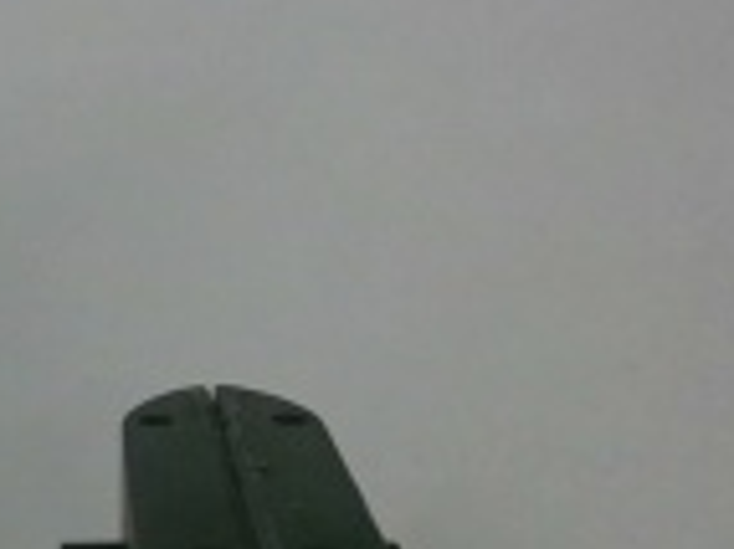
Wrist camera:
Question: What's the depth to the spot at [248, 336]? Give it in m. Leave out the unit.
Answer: 0.173

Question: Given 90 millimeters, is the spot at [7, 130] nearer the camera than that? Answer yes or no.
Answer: no

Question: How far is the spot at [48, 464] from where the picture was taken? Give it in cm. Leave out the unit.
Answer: 15.3

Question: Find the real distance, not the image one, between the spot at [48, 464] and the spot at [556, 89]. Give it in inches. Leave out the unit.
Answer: 4.6

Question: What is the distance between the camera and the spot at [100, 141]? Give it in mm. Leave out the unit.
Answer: 190

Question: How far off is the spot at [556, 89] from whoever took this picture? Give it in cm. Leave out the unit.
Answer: 21.7

